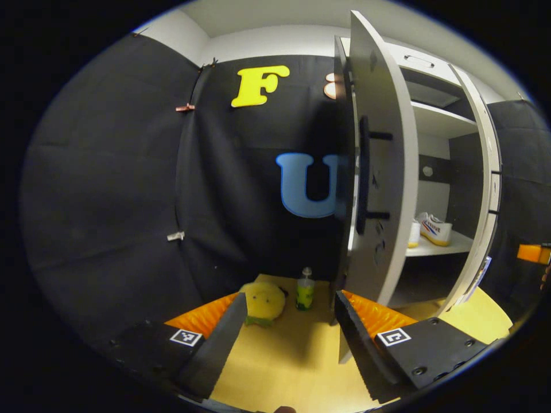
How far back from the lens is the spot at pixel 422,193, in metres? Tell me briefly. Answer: In this image, the depth of the spot at pixel 422,193 is roughly 0.552 m.
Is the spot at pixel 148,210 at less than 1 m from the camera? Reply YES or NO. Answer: YES
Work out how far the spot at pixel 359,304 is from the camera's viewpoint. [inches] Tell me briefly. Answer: The spot at pixel 359,304 sits 4.3 in from the camera.
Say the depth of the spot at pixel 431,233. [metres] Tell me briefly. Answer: The estimated depth of the spot at pixel 431,233 from the camera is 0.396 m.
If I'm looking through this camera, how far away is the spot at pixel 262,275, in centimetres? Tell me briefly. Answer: The spot at pixel 262,275 has a depth from the camera of 83.4 cm.
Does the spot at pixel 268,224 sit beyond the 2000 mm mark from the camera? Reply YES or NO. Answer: NO
